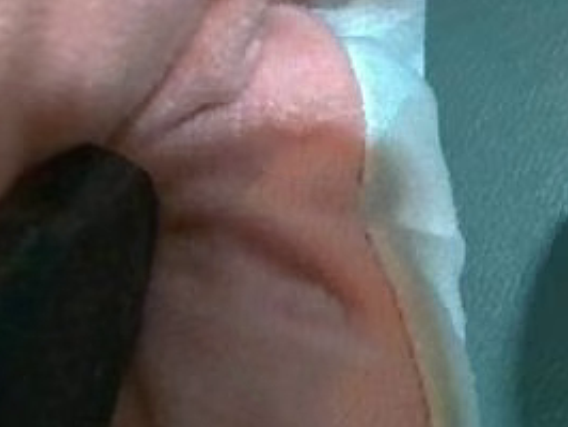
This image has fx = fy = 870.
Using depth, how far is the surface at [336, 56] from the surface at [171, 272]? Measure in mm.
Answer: around 32 millimeters
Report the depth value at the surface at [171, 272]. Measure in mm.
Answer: around 104 millimeters
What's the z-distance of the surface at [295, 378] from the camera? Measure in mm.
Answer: around 95 millimeters
